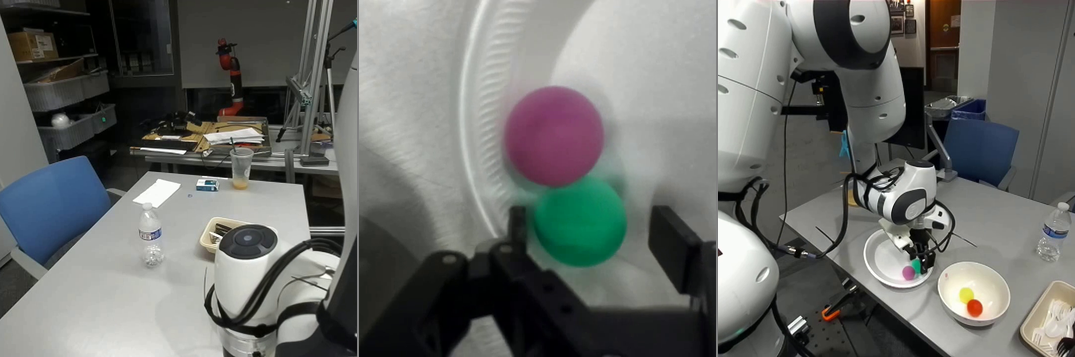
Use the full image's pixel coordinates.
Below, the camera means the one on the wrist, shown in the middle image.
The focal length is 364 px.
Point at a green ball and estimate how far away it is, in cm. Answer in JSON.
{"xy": [580, 233], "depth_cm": 15.1}
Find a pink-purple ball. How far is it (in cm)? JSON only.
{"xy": [554, 136], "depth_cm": 13.8}
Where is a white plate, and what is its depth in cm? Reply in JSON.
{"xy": [485, 123], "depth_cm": 16.4}
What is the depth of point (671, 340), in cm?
8.6
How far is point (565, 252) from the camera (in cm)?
15.3
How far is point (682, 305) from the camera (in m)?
0.194
